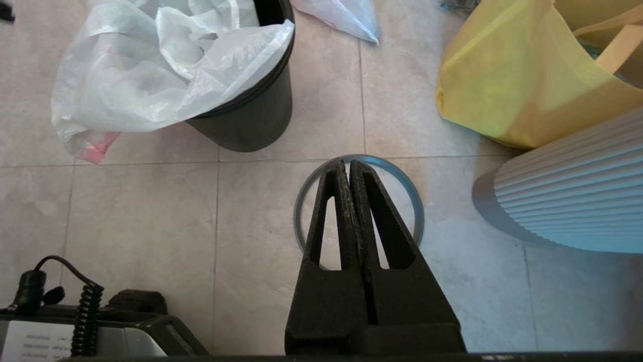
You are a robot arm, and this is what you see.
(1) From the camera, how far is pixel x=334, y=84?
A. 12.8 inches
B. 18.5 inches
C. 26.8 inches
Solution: C
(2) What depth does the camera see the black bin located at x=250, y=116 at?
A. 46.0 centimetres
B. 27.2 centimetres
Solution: A
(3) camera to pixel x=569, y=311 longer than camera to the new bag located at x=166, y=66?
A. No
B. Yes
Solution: B
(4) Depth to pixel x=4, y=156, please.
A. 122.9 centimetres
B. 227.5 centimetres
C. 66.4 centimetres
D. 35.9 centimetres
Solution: C
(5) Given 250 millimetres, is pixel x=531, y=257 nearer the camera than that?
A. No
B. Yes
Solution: A
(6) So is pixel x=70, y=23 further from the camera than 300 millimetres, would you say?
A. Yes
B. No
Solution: A
